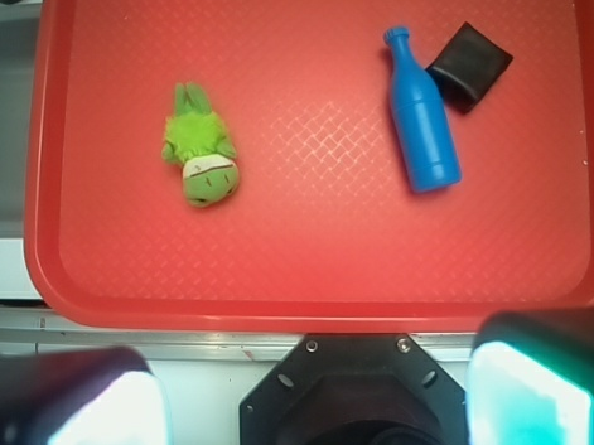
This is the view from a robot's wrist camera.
Q: What's the z-distance of the small black block from the camera (inches)? Answer in JSON.
A: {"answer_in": 10.3}
Q: Any idea how wide the small black block is (inches)? Answer in JSON.
A: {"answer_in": 1.5}
Q: Depth of the red tray from the viewer (inches)? Answer in JSON.
A: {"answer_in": 11.2}
Q: how far is the small black block at (469, 66) from the red tray at (319, 260) in real life
Give it in inches. Answer in JSON.
A: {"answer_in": 6.3}
